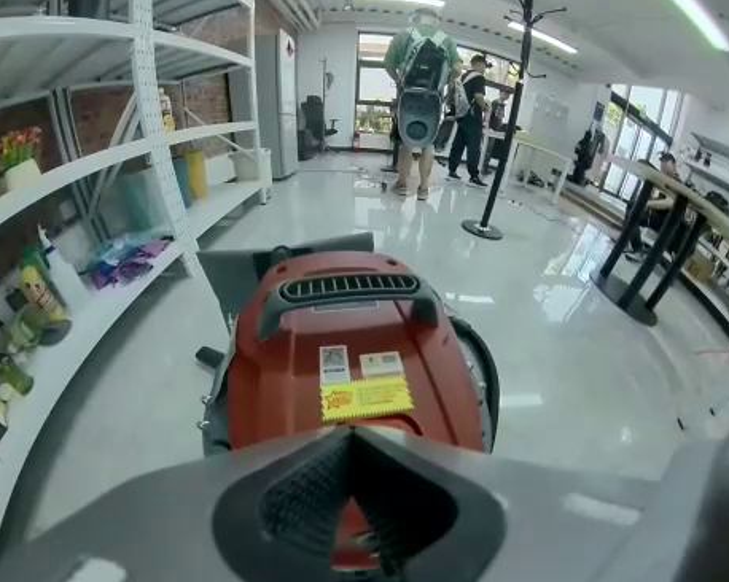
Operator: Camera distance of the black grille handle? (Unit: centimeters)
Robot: ~16.2 cm.
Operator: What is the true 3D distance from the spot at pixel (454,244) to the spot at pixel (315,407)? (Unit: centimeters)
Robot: ~138.4 cm.
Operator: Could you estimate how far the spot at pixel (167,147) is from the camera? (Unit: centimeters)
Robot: ~69.1 cm.
